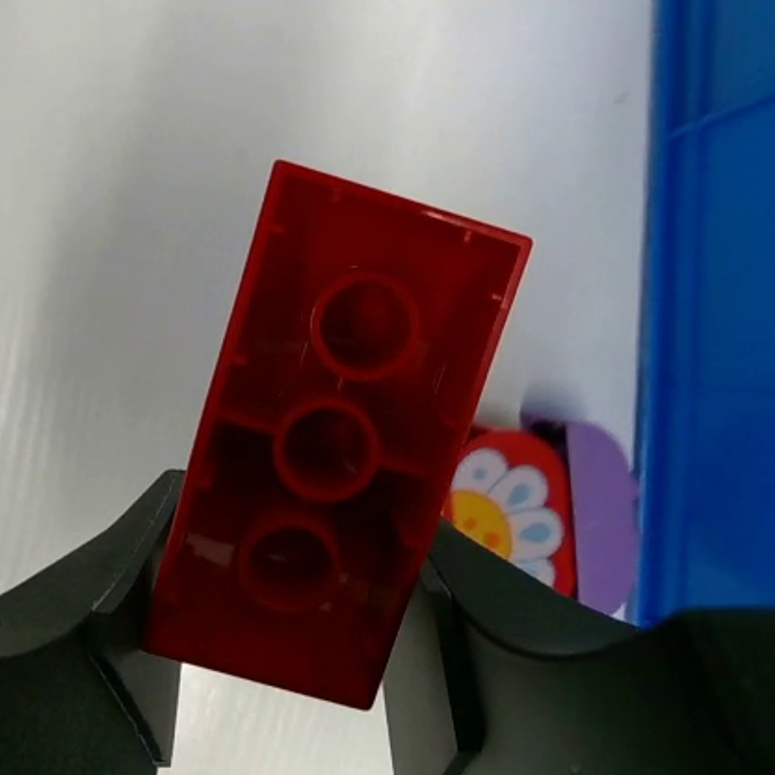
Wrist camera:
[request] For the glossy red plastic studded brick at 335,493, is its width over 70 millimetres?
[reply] no
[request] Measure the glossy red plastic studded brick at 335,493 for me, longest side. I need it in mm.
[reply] Estimated 62 millimetres.
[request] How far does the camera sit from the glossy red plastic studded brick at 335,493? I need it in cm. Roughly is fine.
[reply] It's 9 centimetres away.
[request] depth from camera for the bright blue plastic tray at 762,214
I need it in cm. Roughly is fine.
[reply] Roughly 20 centimetres from the viewpoint.
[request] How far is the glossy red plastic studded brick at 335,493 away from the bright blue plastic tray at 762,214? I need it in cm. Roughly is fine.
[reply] Roughly 18 centimetres in a straight line.
